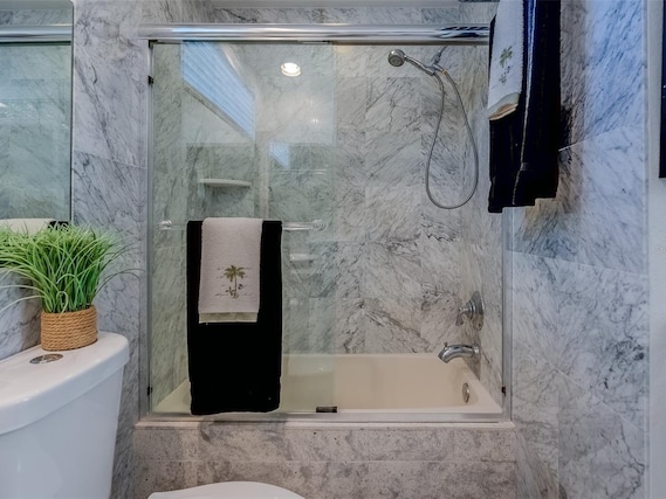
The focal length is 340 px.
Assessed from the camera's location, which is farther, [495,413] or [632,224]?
[495,413]

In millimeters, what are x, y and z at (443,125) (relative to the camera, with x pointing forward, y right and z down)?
(1877, 602, -681)

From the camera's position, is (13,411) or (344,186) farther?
(344,186)

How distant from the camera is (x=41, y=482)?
59 centimetres

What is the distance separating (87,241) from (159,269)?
0.50m

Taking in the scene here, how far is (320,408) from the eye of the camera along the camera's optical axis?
4.14ft

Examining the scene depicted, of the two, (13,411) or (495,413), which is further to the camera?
(495,413)

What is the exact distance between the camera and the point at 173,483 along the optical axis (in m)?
1.16

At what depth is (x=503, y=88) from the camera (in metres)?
0.95

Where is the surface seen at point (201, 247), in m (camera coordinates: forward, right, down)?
(1.21, -0.47, -0.01)

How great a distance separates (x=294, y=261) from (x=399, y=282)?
74 cm

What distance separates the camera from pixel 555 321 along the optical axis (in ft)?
3.21

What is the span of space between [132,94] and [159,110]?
0.10 metres

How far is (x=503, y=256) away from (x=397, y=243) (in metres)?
0.69

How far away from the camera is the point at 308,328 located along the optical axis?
1.43 m

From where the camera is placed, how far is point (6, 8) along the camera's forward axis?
2.54ft

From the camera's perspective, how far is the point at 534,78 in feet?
2.87

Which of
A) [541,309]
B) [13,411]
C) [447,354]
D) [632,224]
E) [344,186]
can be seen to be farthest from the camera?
[344,186]

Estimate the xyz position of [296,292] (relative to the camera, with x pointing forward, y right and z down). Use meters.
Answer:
(1.42, -0.15, 0.18)

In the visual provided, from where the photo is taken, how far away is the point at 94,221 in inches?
41.1

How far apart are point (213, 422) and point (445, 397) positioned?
1.13 metres

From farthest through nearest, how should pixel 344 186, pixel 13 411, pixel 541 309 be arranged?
pixel 344 186 → pixel 541 309 → pixel 13 411

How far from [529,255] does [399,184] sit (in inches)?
36.2
